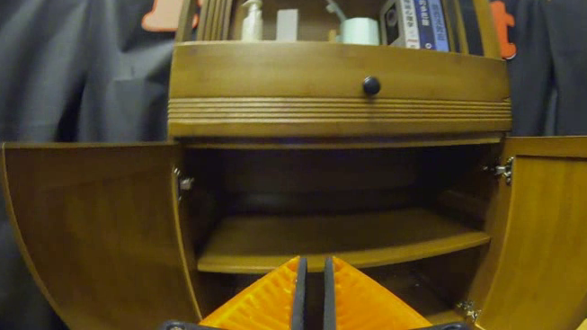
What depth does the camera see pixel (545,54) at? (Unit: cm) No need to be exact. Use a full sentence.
Seen from the camera, pixel (545,54) lies at a depth of 78 cm.
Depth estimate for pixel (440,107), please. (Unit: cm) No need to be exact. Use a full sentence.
Pixel (440,107) appears at a camera distance of 35 cm.
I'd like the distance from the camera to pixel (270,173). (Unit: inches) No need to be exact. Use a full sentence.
The camera sees pixel (270,173) at a depth of 28 in.
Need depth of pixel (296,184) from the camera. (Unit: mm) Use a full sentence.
Pixel (296,184) lies at roughly 725 mm from the camera.
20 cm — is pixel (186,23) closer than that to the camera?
No.
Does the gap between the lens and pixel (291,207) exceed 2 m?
No.
